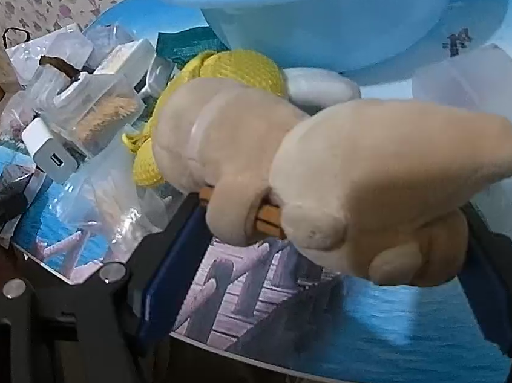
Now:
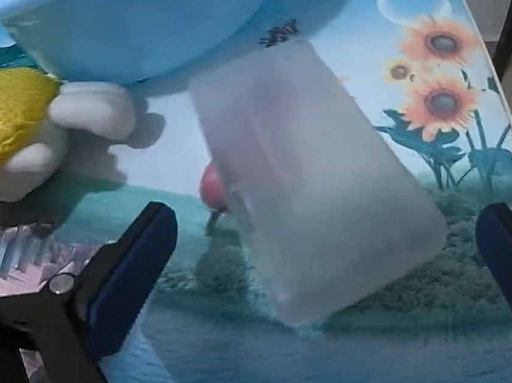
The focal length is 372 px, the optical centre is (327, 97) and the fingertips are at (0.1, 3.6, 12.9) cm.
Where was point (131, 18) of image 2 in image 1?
[346, 21]
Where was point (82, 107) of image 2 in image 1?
[319, 88]
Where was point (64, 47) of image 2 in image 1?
[280, 38]
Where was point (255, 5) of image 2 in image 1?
[437, 16]
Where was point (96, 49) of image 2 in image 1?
[312, 43]
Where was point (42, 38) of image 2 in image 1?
[248, 28]
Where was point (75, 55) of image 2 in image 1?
[290, 45]
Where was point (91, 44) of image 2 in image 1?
[309, 38]
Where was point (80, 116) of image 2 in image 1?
[320, 96]
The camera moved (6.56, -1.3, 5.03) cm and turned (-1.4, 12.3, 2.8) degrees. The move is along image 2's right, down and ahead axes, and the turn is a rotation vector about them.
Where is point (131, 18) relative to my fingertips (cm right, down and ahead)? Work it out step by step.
In image 1: (346, 21)
Lens distortion: too large to triangulate
Depth by eye ~ 15.4 cm
Right of the camera ~ -9.2 cm
Down from the camera ~ -3.7 cm
Offset = (right, down, depth) - fingertips = (-9.2, -3.7, 15.4) - (0.1, 3.6, 12.9) = (-9.3, -7.3, 2.5) cm
Between the fingers? no
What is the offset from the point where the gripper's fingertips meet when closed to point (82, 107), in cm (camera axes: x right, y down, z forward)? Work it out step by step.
In image 1: (319, 88)
Lens distortion: too large to triangulate
Depth by eye ~ 14.1 cm
Right of the camera ~ -11.0 cm
Down from the camera ~ 0.5 cm
Offset = (right, down, depth) - fingertips = (-11.0, 0.5, 14.1) - (0.1, 3.6, 12.9) = (-11.1, -3.1, 1.2) cm
Between the fingers? no
